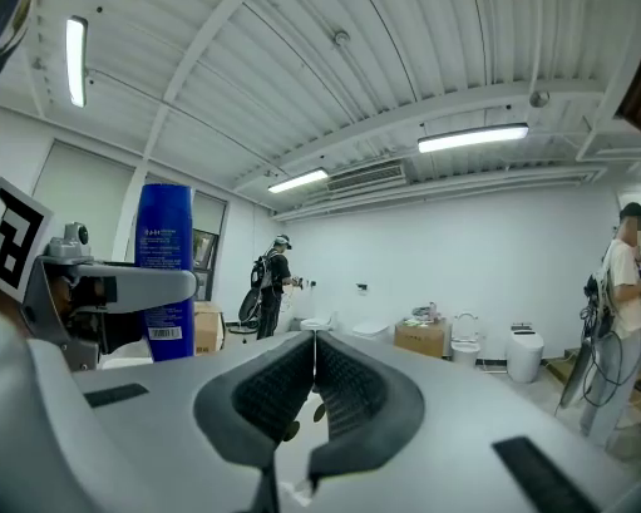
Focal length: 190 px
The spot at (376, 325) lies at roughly 2.77 m from the camera.
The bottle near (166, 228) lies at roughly 0.15 m from the camera.
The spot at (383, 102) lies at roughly 1.49 m from the camera.
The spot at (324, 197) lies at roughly 3.51 m from the camera.
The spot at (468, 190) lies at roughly 2.31 m from the camera.
